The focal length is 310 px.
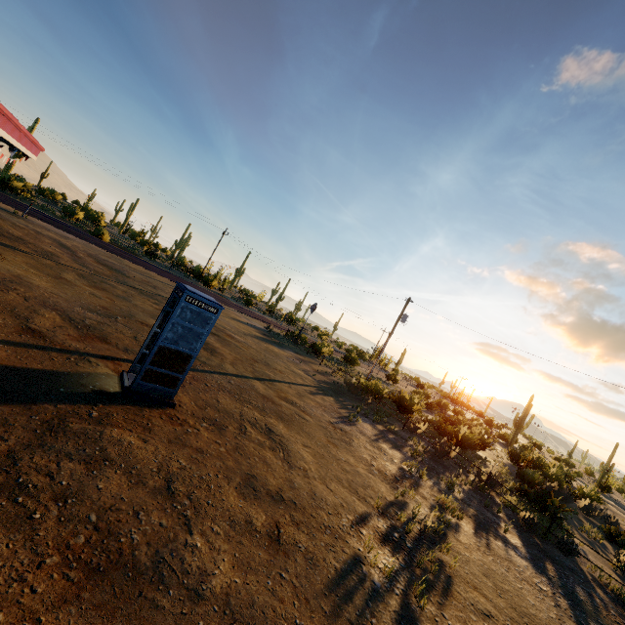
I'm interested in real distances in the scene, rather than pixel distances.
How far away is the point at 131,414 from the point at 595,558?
1992cm

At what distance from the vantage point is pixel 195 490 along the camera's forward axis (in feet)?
17.2

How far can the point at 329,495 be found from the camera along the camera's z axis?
7359mm

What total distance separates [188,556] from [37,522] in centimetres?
176

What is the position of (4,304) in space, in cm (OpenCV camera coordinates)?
(-808, -22, 820)

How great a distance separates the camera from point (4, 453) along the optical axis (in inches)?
161

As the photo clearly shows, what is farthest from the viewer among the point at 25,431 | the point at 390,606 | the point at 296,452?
the point at 296,452

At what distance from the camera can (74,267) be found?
1630 cm

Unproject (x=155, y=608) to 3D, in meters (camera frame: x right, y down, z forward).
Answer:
(-1.66, 3.14, 3.31)

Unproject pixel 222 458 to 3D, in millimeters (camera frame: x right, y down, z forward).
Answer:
(-1889, 3053, 6535)

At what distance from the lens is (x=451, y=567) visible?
709cm

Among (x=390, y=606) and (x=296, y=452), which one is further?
(x=296, y=452)

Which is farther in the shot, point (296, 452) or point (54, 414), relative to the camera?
point (296, 452)

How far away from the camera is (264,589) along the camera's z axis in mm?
4164

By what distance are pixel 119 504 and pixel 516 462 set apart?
115 ft

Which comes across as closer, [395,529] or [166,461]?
[166,461]

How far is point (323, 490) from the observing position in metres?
7.45

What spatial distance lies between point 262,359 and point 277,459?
33.1ft

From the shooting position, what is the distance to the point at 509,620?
20.7 ft

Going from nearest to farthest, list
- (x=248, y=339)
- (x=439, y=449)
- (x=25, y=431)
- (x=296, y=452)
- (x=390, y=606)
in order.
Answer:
(x=25, y=431) < (x=390, y=606) < (x=296, y=452) < (x=439, y=449) < (x=248, y=339)

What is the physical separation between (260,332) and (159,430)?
68.7ft

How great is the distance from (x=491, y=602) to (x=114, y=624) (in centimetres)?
746

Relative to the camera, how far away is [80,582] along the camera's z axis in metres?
3.18
